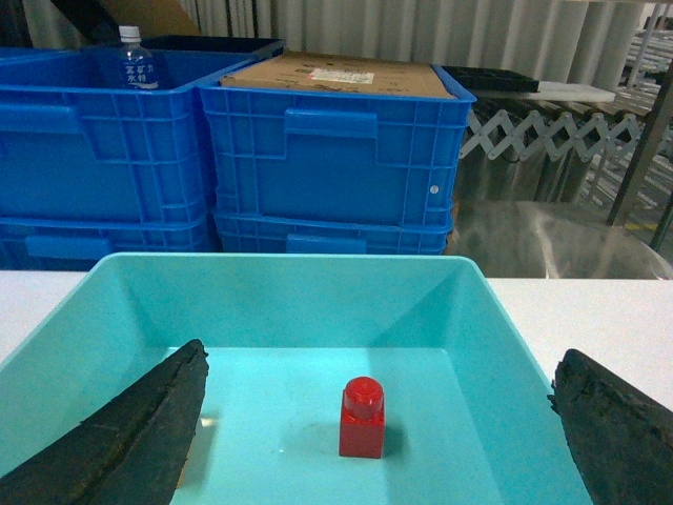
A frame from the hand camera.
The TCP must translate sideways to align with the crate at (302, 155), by 63mm left.
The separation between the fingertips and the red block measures 198mm.
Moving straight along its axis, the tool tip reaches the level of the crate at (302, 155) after 420mm.
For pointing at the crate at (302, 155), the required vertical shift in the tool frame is down.
